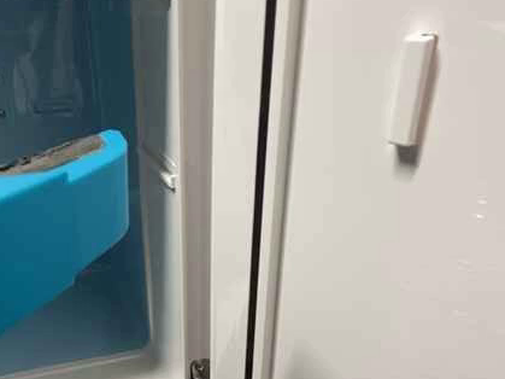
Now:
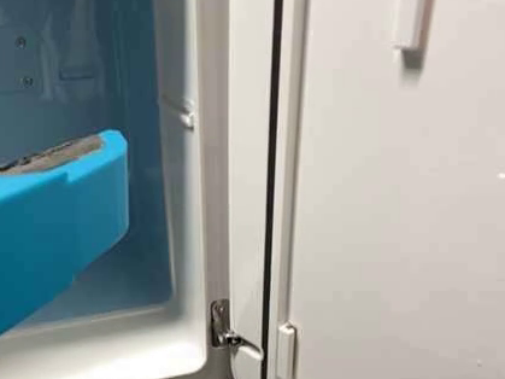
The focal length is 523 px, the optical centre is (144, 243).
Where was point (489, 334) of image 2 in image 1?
out of view
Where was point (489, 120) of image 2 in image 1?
[488, 226]
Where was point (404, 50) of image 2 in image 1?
[399, 145]
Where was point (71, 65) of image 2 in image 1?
[47, 99]
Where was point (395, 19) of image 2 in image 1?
[390, 112]
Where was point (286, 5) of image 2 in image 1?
[274, 82]
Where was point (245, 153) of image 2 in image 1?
[229, 221]
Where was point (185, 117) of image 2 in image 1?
[165, 176]
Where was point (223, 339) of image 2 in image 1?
out of view
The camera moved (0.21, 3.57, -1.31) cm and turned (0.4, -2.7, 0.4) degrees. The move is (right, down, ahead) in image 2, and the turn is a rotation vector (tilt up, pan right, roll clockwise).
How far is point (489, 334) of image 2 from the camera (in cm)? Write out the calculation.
In image 1: out of view, so can't triangulate
Estimated depth ≈ 19.8 cm
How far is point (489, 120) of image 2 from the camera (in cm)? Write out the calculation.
In image 1: (488, 226)
Lens distortion: too large to triangulate
Estimated depth ≈ 17.5 cm
